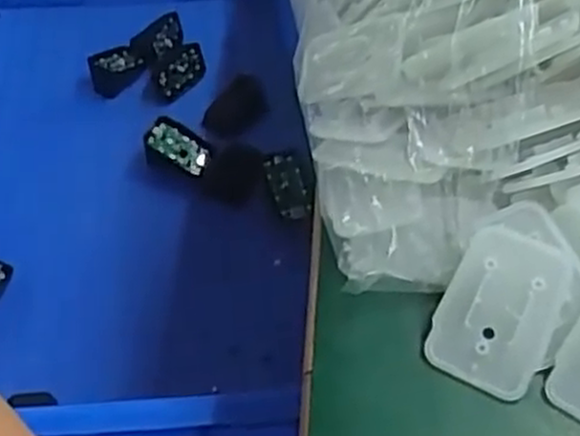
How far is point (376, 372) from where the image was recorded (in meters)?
0.358

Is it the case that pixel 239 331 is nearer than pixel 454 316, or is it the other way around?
pixel 454 316

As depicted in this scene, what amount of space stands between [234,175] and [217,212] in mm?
41

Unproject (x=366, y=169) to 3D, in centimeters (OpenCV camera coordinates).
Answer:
(3.7, -2.4, 38.7)

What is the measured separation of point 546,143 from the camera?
0.378 meters

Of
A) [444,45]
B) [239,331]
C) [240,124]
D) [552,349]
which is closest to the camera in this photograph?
[552,349]

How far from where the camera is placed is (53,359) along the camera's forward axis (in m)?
0.626

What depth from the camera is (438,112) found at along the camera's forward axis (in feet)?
1.341

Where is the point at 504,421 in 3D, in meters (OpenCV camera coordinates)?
(0.087, 0.083, 0.343)

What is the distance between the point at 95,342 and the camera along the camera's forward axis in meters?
0.639

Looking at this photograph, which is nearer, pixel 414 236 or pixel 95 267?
pixel 414 236

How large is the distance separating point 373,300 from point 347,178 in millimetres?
61

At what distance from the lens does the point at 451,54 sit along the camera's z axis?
0.392m

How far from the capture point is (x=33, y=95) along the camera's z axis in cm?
79.6

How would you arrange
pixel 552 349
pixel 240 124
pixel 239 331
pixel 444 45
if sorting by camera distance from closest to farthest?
pixel 552 349 < pixel 444 45 < pixel 239 331 < pixel 240 124

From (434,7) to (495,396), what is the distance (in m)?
0.191

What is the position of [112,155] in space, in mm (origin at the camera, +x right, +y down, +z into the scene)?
(-174, -61, 735)

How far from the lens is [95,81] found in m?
0.798

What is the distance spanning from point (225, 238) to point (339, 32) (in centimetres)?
29.7

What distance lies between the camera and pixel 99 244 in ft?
2.266

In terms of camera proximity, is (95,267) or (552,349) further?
(95,267)

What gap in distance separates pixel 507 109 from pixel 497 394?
0.133 meters

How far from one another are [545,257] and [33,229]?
478 millimetres
